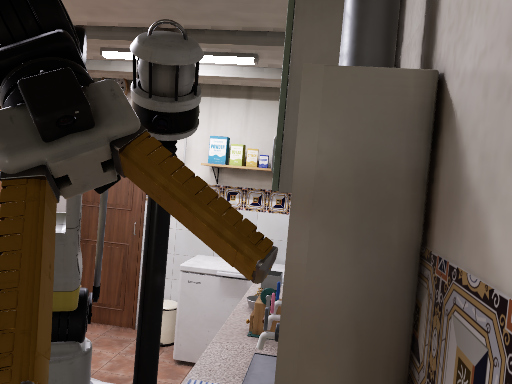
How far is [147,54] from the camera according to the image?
0.771 metres

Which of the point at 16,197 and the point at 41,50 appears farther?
the point at 41,50

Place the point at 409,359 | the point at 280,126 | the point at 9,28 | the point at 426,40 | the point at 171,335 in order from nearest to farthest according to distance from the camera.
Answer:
the point at 9,28 < the point at 409,359 < the point at 426,40 < the point at 280,126 < the point at 171,335

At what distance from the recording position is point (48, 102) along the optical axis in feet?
0.794

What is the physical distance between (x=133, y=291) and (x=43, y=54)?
13.978 ft

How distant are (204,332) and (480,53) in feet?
11.106

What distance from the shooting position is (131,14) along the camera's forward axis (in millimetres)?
2455

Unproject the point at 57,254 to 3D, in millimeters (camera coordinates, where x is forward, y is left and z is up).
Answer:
(793, 372, -117)

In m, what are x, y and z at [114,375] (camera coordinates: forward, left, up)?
(3.289, 1.098, -1.424)

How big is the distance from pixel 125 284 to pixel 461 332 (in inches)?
164.46

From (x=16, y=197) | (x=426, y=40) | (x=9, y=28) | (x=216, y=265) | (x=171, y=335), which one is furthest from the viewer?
(x=171, y=335)

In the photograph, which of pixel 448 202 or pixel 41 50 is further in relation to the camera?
pixel 448 202

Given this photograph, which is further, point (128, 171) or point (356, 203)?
point (356, 203)

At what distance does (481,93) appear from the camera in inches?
18.44

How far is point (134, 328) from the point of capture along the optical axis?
4263 mm

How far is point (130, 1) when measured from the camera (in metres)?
2.266

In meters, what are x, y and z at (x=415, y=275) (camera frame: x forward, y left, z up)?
(0.655, -0.247, -0.129)

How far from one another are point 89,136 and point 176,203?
6.8 centimetres

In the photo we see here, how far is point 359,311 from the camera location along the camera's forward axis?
0.669 metres

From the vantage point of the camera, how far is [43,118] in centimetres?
23.7

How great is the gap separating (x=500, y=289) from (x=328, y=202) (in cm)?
32.3

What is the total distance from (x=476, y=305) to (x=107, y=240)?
4.256 meters

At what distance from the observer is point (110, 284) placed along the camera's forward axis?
429.2 centimetres
